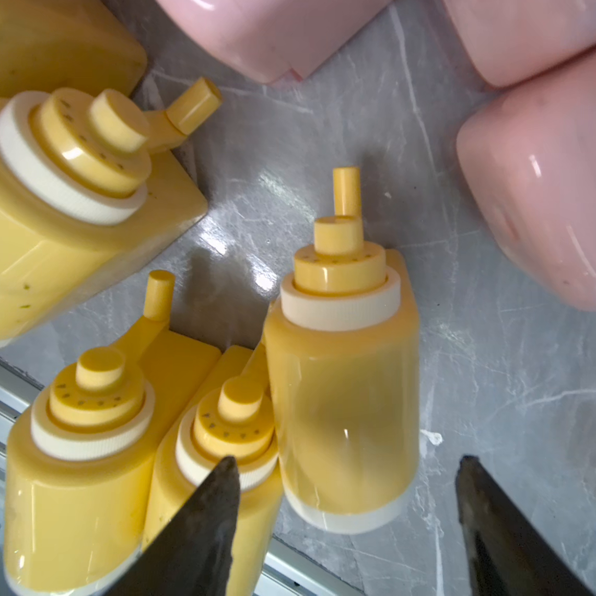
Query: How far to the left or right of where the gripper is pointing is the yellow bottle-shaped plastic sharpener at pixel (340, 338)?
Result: 3 millimeters left.
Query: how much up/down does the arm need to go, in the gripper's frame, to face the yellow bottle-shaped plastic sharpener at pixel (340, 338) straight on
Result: That's 32 millimeters up, gripper frame.
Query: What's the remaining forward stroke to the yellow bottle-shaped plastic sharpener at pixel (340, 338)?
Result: That'd be 15 millimeters.
